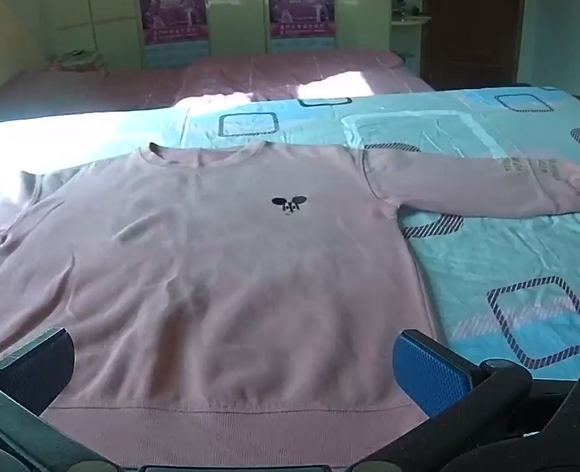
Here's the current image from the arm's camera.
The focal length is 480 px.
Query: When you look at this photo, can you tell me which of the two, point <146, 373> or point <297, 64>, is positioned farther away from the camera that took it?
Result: Point <297, 64>.
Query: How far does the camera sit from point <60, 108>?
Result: 182.8 cm.
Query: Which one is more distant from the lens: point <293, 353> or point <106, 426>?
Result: Point <293, 353>.
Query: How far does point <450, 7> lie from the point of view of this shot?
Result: 312.0 cm.
